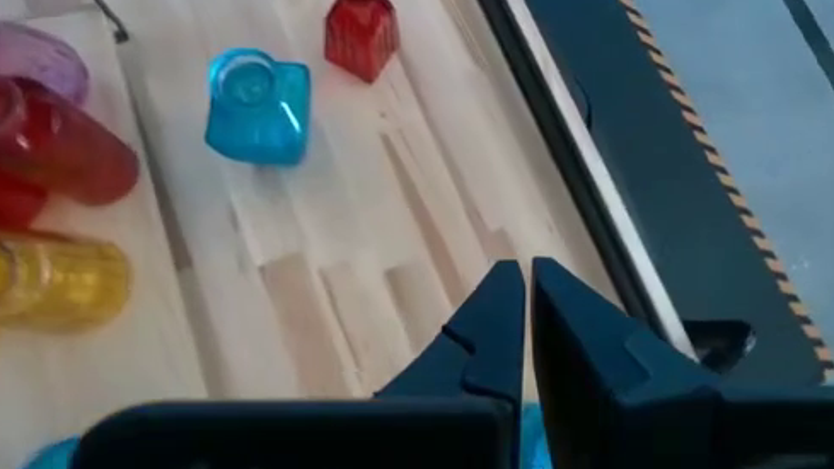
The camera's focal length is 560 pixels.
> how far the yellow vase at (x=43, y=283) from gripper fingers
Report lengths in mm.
315 mm
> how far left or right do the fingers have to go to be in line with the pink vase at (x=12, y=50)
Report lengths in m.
Left 0.294 m
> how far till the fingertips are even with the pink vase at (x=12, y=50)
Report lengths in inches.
9.8 in
